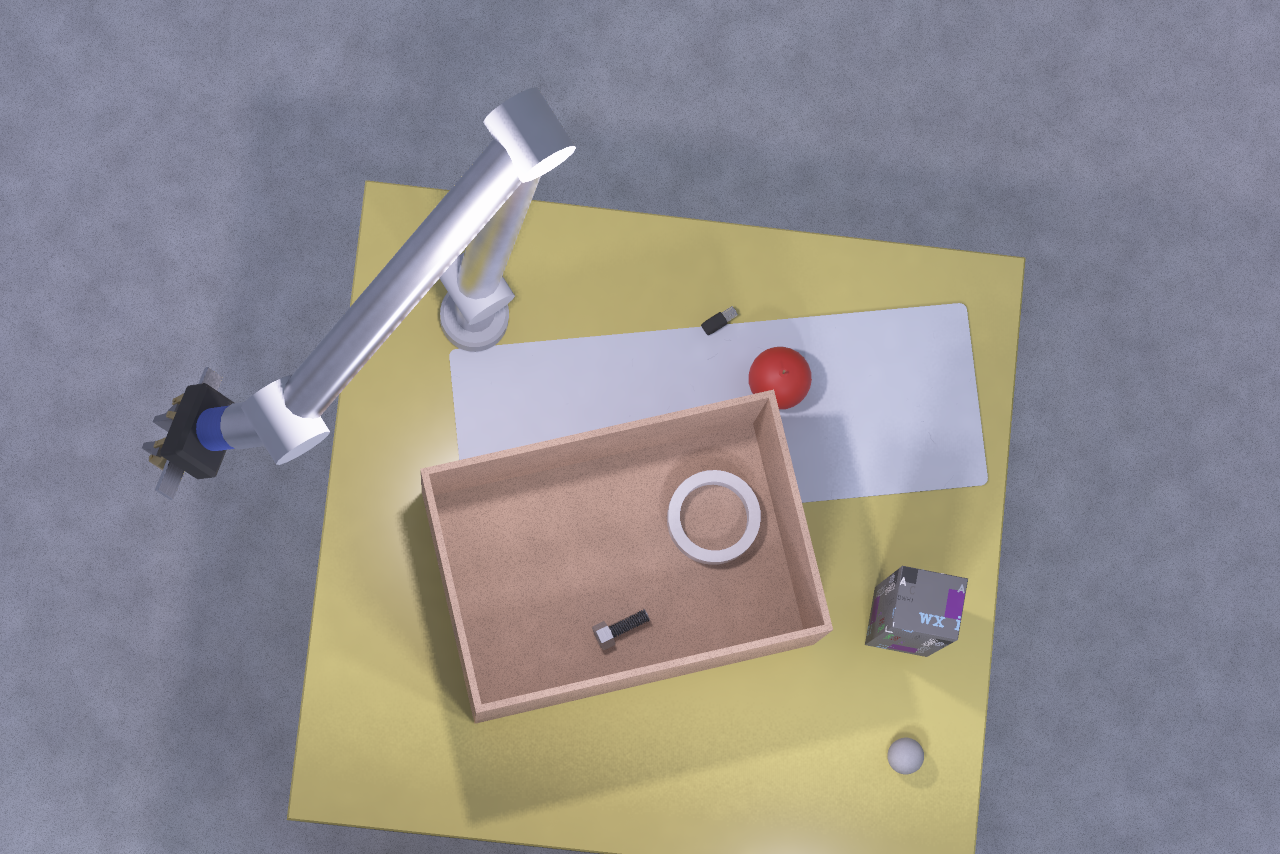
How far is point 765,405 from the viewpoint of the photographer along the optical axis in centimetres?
321.0

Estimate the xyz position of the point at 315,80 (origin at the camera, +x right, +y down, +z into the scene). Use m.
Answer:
(-0.465, -0.497, 4.332)

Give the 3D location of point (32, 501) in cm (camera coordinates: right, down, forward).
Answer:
(-84.6, 10.4, 420.8)

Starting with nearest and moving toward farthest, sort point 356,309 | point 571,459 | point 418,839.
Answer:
point 356,309, point 571,459, point 418,839

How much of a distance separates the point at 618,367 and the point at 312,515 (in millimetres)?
1007

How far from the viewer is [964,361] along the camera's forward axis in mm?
3368

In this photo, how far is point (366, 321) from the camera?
2.72m

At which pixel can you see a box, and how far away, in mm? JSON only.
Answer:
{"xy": [916, 611], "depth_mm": 3113}

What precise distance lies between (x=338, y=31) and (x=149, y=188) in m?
0.35

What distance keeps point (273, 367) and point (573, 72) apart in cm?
60.8

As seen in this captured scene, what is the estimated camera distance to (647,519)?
3313mm

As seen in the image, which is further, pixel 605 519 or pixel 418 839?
pixel 418 839

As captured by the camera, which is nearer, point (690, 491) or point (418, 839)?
point (690, 491)

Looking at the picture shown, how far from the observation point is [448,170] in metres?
4.32

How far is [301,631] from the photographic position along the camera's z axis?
420.3 cm

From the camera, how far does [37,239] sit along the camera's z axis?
426.8cm

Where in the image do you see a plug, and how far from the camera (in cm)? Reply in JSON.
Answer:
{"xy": [718, 320], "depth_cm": 334.4}

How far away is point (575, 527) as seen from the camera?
3.31 m

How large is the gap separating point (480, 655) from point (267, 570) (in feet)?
3.28
